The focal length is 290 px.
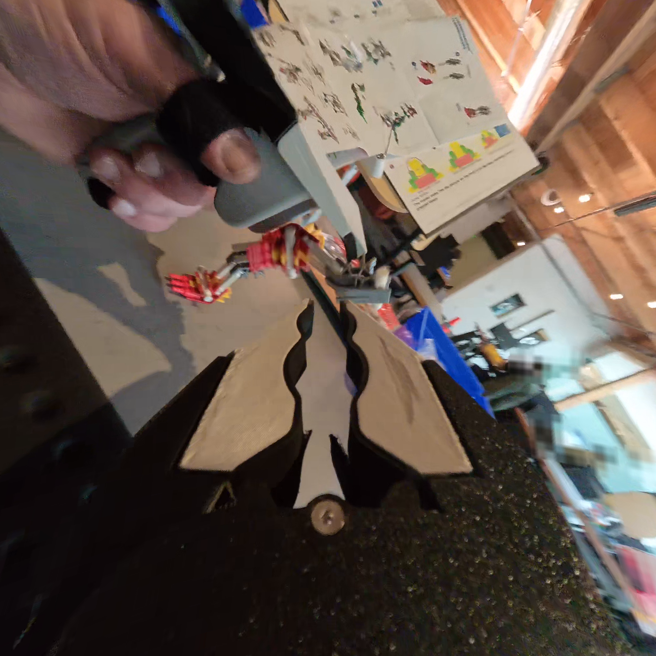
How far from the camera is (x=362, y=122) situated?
366 millimetres

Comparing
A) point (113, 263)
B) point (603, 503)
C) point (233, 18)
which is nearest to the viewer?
point (233, 18)

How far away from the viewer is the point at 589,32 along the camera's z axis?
2.048 metres

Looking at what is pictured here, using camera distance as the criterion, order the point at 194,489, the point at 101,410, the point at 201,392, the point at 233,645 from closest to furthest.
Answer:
the point at 233,645 < the point at 194,489 < the point at 201,392 < the point at 101,410

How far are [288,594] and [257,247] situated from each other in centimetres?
16.1

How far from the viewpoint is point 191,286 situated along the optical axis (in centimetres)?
23.4

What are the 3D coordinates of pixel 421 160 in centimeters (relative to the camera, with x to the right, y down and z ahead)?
(13.3, -23.9, 41.5)

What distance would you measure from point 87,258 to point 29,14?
0.119 meters

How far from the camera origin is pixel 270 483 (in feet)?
0.234

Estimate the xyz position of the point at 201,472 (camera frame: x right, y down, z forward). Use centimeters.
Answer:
(-2.8, 3.1, 6.2)

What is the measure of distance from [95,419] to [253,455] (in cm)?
11.2

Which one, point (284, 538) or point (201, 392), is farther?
point (201, 392)

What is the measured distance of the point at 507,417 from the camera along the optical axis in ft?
9.529

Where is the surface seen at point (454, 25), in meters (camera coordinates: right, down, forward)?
(0.196, -0.470, 0.456)

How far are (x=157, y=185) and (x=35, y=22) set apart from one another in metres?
0.059

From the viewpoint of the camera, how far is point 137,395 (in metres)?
0.169

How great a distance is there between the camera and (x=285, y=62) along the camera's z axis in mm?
320

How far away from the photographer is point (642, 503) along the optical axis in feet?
5.674

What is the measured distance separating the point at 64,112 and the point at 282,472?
189mm

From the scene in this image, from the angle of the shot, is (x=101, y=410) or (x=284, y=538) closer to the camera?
(x=284, y=538)

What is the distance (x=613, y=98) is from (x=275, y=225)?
5230 mm

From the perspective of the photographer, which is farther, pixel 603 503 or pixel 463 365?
pixel 603 503

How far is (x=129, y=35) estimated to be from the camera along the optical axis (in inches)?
4.25
